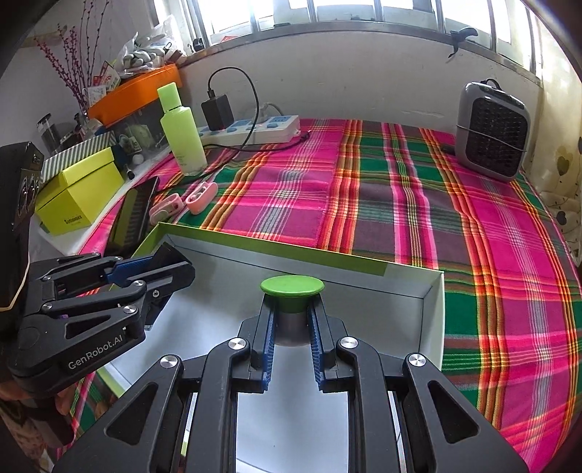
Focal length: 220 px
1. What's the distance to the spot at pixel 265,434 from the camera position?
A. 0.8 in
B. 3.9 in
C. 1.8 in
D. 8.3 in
B
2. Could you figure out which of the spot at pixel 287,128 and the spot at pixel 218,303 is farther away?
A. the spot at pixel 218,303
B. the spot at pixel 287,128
B
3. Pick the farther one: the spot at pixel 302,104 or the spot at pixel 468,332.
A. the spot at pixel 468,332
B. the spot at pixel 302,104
B
